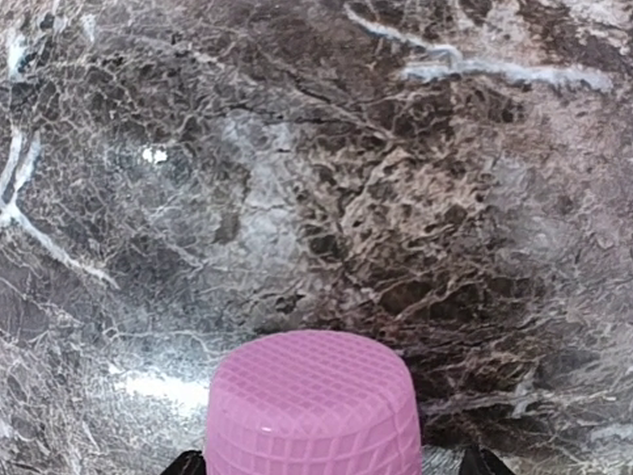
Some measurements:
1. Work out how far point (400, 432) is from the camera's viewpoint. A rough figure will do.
7 centimetres
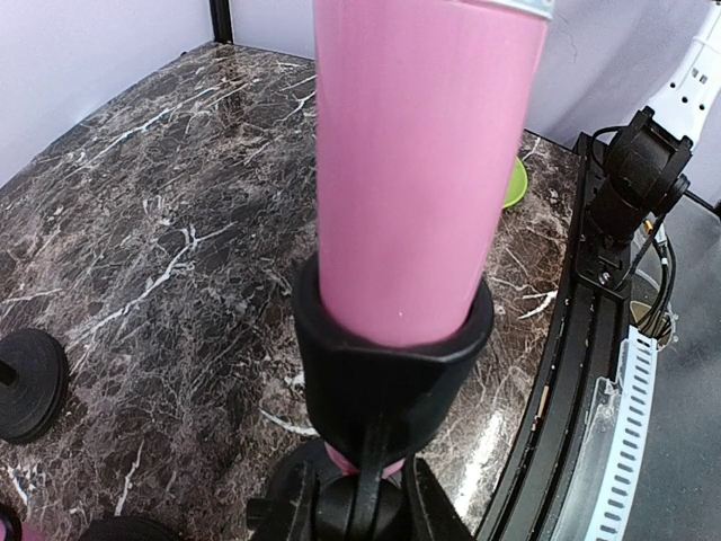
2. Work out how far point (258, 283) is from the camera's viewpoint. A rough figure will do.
33 centimetres
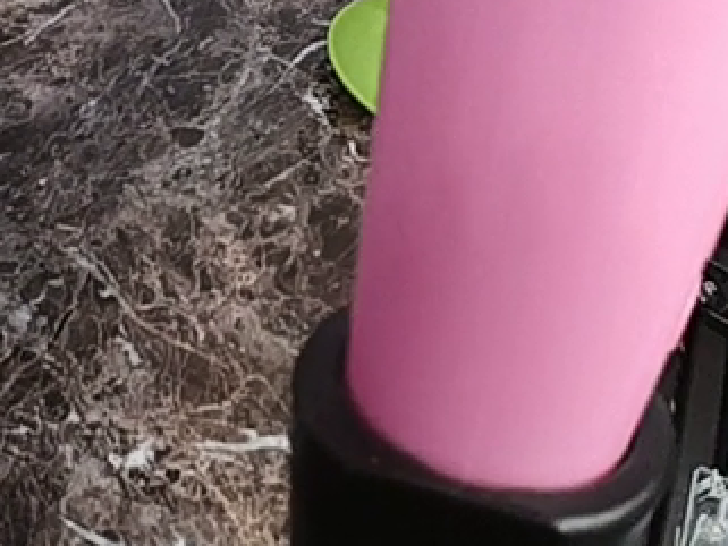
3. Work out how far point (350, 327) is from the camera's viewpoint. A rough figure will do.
8 centimetres
